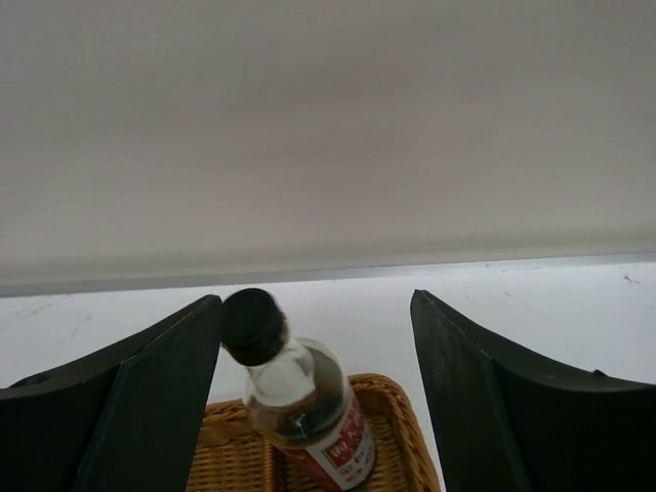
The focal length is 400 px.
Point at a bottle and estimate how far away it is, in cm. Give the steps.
Pixel: (301, 402)
Endpoints: (248, 413), (340, 367)
Span in pixels = √((340 - 248)² + (413 - 367)²) = 103 px
Actual span ≈ 6.1 cm
Depth = focal length · actual span / span in pixels = 400 · 6.1 / 103 = 23.7 cm
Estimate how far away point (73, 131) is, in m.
0.419
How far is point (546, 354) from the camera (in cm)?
40.6
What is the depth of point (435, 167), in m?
0.418
